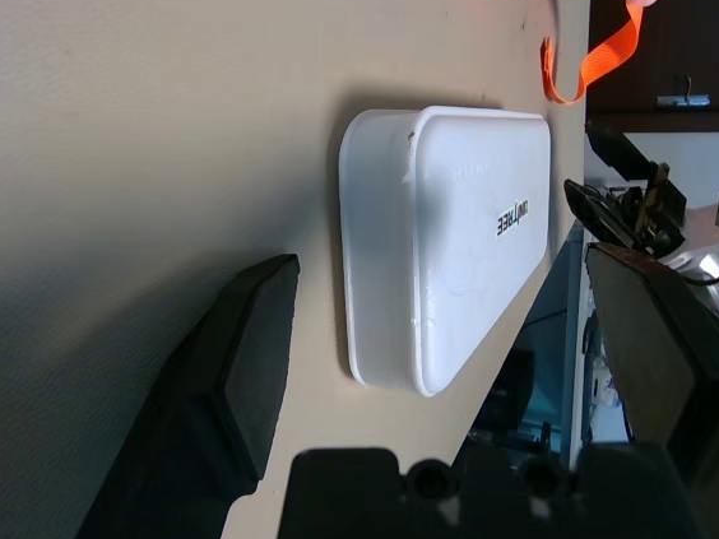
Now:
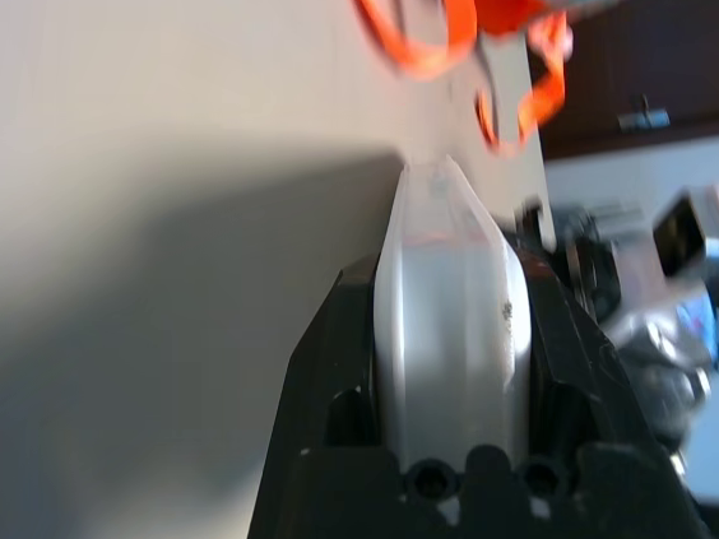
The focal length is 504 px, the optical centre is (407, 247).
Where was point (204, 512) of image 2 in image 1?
hidden
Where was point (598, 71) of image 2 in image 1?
[646, 44]
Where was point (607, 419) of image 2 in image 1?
on the gripper
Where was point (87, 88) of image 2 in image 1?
out of view
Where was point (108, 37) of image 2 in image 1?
out of view
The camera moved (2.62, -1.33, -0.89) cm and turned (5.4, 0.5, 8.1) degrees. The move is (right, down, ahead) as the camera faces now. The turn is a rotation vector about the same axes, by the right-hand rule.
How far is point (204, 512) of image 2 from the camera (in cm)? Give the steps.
Match in image 1: hidden, so can't triangulate
Depth ≈ 12.8 cm
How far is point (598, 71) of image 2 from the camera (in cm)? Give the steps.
Match in image 1: (646, 44)
Lens distortion: small
Corrected for the turn = (646, 44) rotated by (-5.4, -0.5, -8.1) degrees = (606, 68)
Parallax in x = 606 - 598 = 8 px, too small to triangulate
Depth ≈ 197.6 cm
